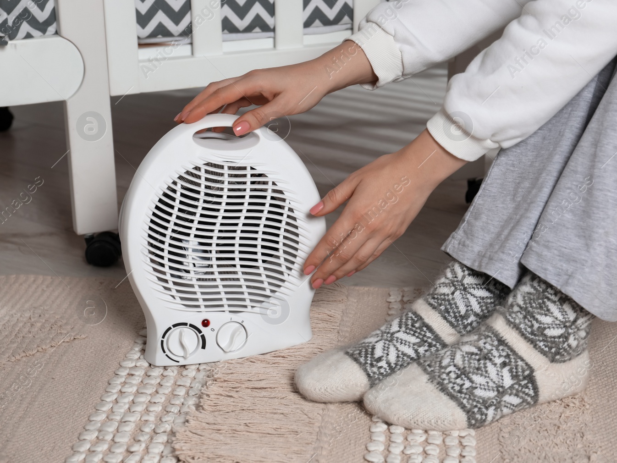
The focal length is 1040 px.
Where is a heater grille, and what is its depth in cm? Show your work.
Pixel: (223, 238)
Opposite edges: (145, 251), (301, 226)
Apparent size = √((301 - 145)² + (251 - 226)²) = 158 px
Actual size ≈ 16.4 cm
Depth = focal length · actual size / apparent size = 1040 · 16.4 / 158 = 107.9 cm
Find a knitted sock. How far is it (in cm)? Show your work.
Pixel: (493, 366)
Opposite edges: (379, 416), (590, 319)
Apparent size = √((590 - 379)² + (416 - 319)²) = 232 px
Actual size ≈ 23.0 cm
Depth = focal length · actual size / apparent size = 1040 · 23.0 / 232 = 103.1 cm
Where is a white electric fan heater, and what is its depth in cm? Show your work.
Pixel: (221, 244)
Opposite edges: (216, 360), (221, 114)
Apparent size = √((221 - 216)² + (360 - 114)²) = 246 px
Actual size ≈ 25.5 cm
Depth = focal length · actual size / apparent size = 1040 · 25.5 / 246 = 107.8 cm
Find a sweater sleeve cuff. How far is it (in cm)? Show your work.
Pixel: (379, 54)
Opposite edges: (366, 23), (391, 81)
Apparent size = √((391 - 366)² + (81 - 23)²) = 63 px
Actual size ≈ 7.1 cm
Depth = focal length · actual size / apparent size = 1040 · 7.1 / 63 = 117.2 cm
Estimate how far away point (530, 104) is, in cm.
101.0
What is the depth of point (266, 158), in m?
1.062
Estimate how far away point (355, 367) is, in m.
1.047
